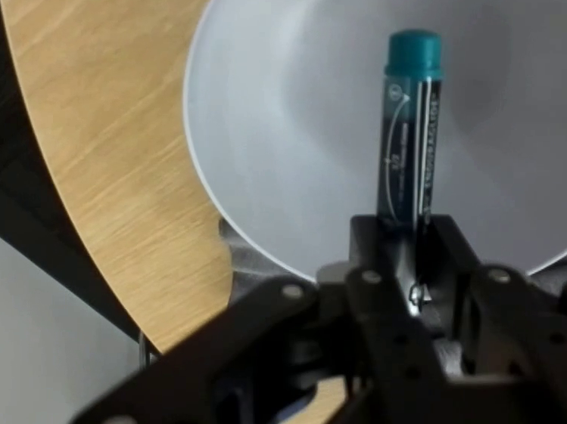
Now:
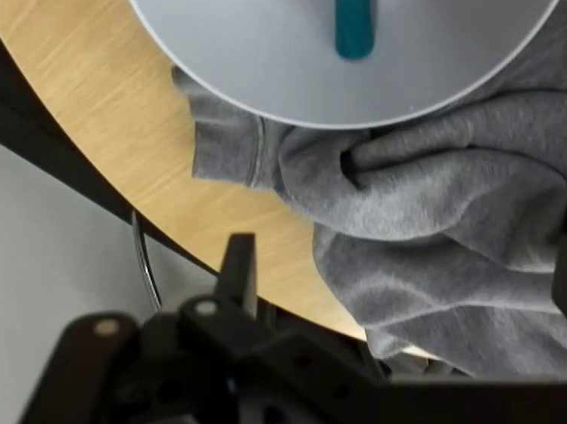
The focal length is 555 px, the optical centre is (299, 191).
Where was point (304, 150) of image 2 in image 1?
hidden
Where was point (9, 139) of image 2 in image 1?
[27, 247]
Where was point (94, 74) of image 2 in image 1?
[138, 217]
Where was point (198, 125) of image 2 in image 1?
[237, 274]
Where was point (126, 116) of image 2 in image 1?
[164, 259]
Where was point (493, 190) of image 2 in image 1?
hidden
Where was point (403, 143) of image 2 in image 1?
hidden
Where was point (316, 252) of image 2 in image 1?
hidden
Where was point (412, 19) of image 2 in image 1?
[468, 190]
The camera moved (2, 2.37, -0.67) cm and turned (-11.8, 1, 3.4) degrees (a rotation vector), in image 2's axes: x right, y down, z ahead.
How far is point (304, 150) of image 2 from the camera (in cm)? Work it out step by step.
In image 1: hidden, so can't triangulate
Estimated depth ≈ 31.6 cm
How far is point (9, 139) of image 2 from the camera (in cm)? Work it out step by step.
In image 1: (27, 247)
Lens distortion: small
Without the rotation = (27, 247) rotated by (11.8, -1, -3.4) degrees = (16, 149)
Shift in y = 149 - 139 = 10 px
Pixels from centre = 149 - 191 = -42 px
Depth = (focal length * move down - pixels from centre * move ahead) / shift = (555 * 2.37 - (-42) * (-0.67)) / 10 = (1315.35 - 28.14) / 10 = 1287.21 / 10 = 128.7 cm
